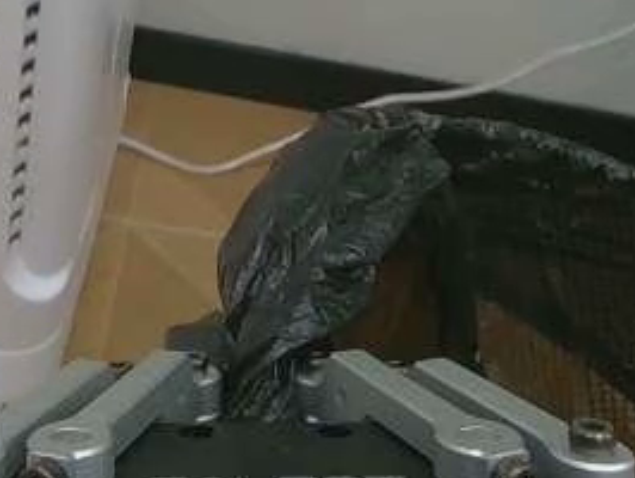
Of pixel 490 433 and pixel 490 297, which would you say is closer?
pixel 490 433

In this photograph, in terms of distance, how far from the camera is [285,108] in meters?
0.96

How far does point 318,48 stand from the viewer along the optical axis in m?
0.94

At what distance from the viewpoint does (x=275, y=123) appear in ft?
3.08

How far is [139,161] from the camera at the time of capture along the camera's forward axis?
0.84m

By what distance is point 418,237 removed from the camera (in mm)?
286

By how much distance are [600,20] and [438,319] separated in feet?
2.35

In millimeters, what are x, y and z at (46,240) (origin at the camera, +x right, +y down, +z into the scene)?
(-138, 1, 469)

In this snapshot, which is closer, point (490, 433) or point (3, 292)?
point (490, 433)

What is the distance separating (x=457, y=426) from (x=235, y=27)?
31.71 inches

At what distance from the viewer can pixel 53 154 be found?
43.8 centimetres

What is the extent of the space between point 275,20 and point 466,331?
67.4 cm

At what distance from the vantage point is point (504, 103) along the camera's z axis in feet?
3.20

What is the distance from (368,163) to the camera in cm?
26.3

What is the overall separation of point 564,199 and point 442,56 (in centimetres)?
68.0

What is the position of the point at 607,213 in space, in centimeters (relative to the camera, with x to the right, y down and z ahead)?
(8.5, -0.8, 29.2)

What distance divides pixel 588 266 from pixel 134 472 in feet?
0.59

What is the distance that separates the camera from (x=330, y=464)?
167mm

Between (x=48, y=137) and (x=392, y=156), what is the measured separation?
22.0 centimetres

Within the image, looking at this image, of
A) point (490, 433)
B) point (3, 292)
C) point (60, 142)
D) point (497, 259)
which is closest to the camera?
point (490, 433)

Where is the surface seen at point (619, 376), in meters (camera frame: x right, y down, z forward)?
(0.090, 0.040, 0.305)

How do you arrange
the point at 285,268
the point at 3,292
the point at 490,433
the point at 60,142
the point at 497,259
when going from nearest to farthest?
1. the point at 490,433
2. the point at 285,268
3. the point at 497,259
4. the point at 60,142
5. the point at 3,292
